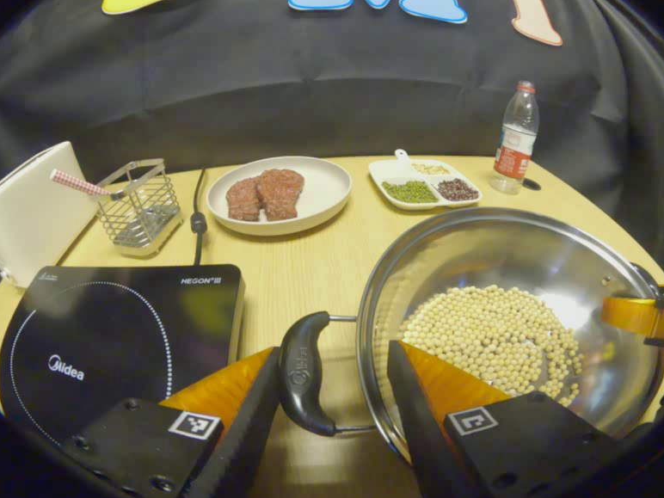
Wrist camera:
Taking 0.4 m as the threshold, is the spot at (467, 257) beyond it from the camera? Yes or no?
No.

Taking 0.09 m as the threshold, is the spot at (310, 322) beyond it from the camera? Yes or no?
Yes.

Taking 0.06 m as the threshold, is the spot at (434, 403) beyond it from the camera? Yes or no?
Yes.

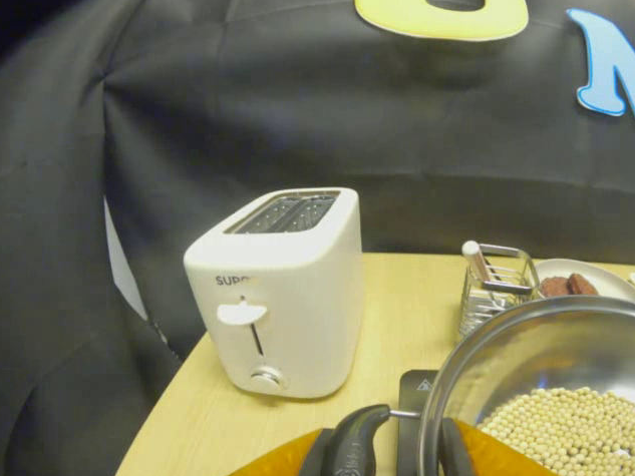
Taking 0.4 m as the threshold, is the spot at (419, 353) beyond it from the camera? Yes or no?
No.

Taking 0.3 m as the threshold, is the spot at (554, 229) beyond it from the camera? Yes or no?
Yes.

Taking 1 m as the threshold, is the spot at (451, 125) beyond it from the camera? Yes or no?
No.

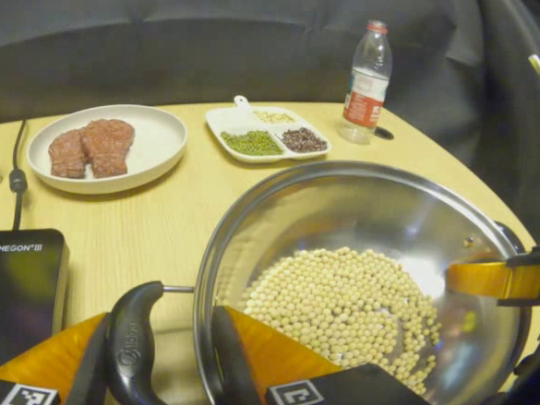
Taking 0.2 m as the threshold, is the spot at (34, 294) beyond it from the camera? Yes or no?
No.

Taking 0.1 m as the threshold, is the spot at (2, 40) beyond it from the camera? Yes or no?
Yes.

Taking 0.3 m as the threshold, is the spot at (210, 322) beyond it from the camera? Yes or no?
No.

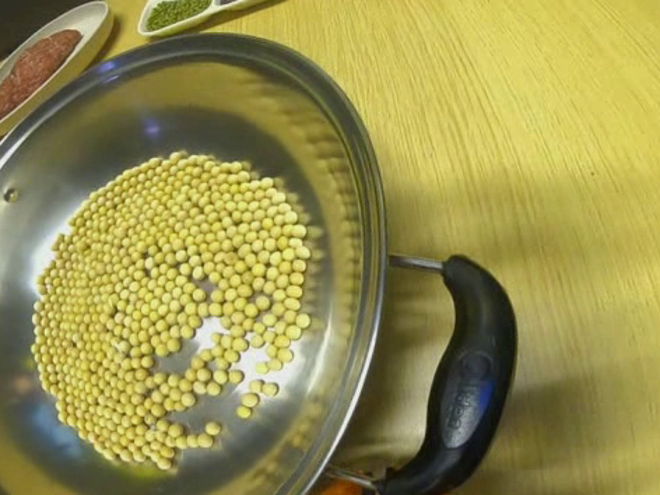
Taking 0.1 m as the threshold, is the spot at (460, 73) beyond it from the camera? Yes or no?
Yes.

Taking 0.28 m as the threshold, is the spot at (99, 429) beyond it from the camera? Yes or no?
No.

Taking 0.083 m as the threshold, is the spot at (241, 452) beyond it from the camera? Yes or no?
Yes.

